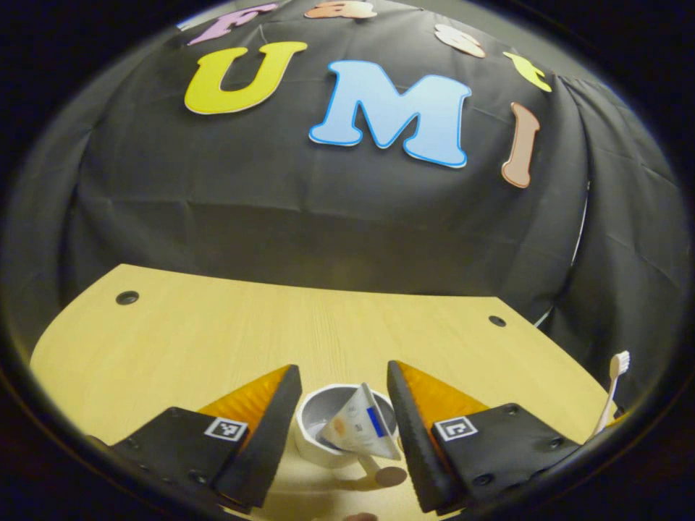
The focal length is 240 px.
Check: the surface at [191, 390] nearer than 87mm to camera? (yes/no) No.
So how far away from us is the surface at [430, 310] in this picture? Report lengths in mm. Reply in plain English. The surface at [430, 310] lies at roughly 516mm from the camera.
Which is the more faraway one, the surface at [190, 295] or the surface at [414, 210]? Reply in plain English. Checking the surface at [190, 295] against the surface at [414, 210], the farther from the camera turns out to be the surface at [414, 210].
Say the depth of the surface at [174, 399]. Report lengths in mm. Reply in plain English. The estimated depth of the surface at [174, 399] from the camera is 160mm.
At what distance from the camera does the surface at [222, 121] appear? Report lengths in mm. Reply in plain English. Relative to the camera, the surface at [222, 121] sits at a depth of 382mm.
